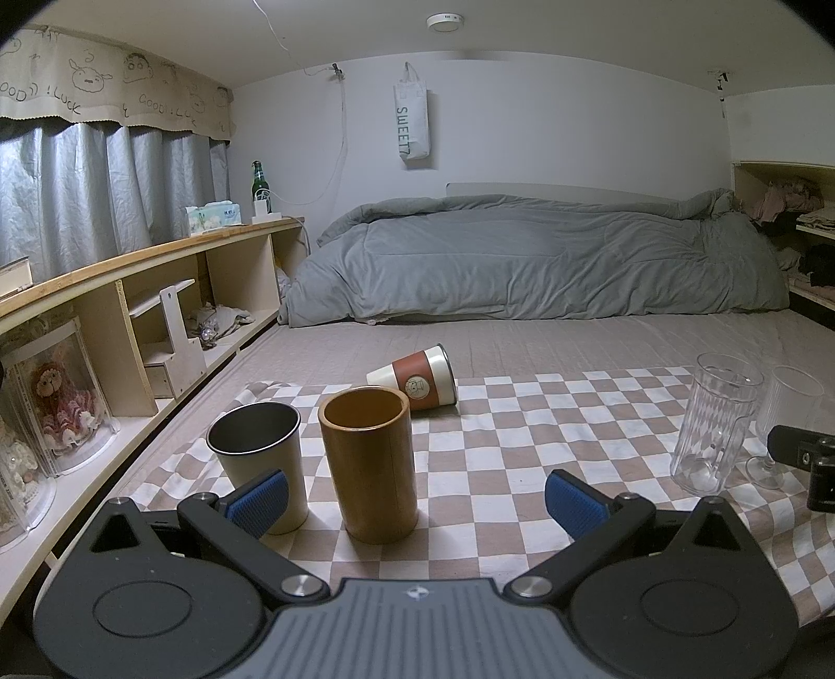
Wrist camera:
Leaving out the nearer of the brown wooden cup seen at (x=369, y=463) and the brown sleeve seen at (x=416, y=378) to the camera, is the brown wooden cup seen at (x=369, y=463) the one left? no
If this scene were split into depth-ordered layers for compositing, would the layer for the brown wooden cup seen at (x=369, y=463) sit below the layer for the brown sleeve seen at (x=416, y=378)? no
